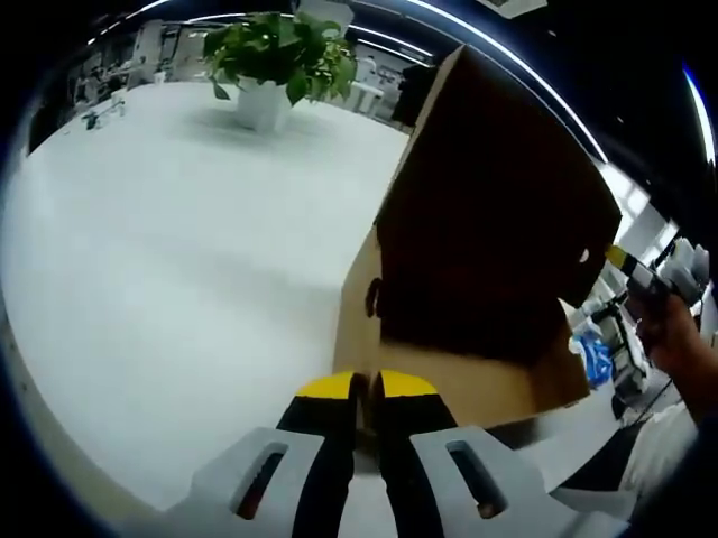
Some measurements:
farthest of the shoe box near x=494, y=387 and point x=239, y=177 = point x=239, y=177
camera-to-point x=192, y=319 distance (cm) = 15.8
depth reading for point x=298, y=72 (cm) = 30.3
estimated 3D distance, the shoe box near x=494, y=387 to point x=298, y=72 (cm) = 54.6
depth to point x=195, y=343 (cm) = 14.8
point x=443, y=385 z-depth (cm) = 18.4
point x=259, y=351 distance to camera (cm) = 17.0
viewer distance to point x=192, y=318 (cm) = 15.9
